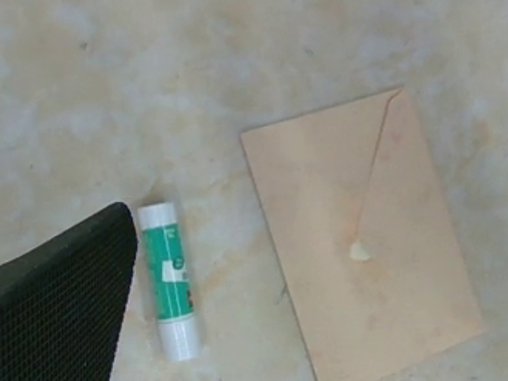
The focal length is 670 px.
> How wide does the hand have to open to take the envelope, in millimeters? Leave out the unit.
111
> How long is the envelope physically, in millimeters? Leave out the unit.
161
> What's the camera depth reading for the envelope, in millimeters? Leave out the unit.
403
> Compute the depth of the green glue stick in camera coordinates. I need it in millimeters. Leave out the unit.
343
